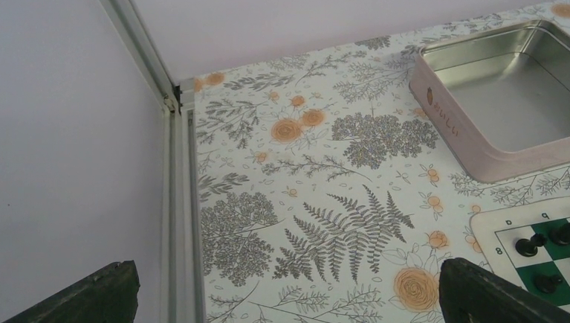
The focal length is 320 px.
[request] How far away does the tin @ 455,132 sit from the point where this was shot? A rough figure will do.
[reply] 37 cm
[request] what depth is the spot at pixel 5,227 at
A rough figure will do.
[reply] 19 cm
[request] How far do you reckon the spot at pixel 559,59 is from the tin @ 455,132? A rough figure will do.
[reply] 19 cm
[request] Estimate the distance between the camera and the spot at pixel 290,13. A rough figure will do.
[reply] 48 cm
